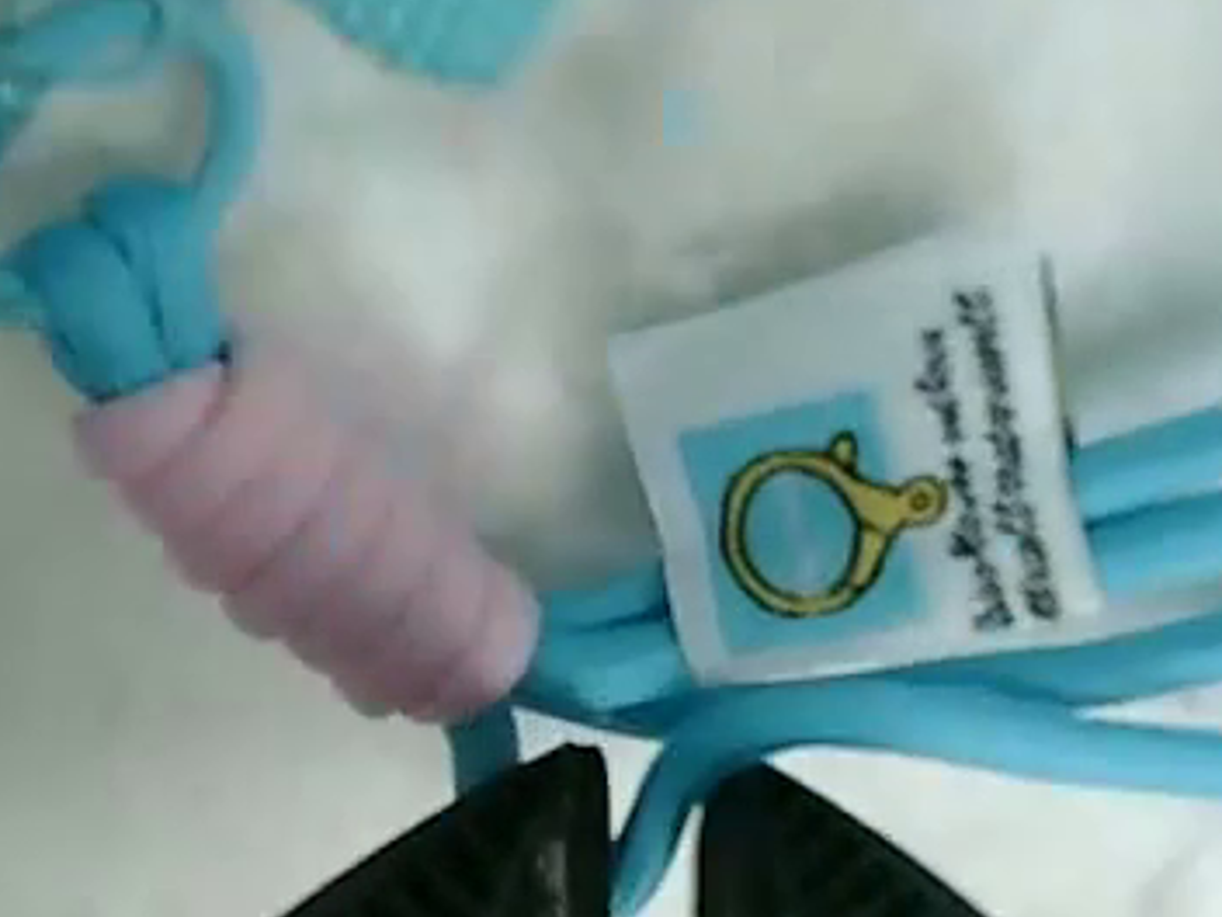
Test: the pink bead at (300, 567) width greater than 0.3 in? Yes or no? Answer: yes
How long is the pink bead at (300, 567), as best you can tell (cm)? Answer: approx. 4.2 cm
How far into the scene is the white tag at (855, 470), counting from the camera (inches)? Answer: approx. 5.5 in
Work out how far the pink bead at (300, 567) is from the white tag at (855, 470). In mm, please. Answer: approx. 50 mm
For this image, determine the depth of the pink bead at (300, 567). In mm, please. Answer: approx. 138 mm
